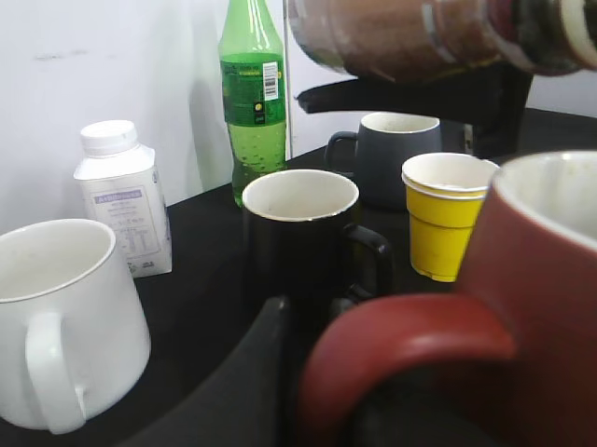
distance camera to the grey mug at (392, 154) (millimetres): 446
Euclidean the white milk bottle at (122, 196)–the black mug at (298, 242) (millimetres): 146
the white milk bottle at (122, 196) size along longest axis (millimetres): 125
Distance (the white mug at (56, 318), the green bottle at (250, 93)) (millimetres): 265
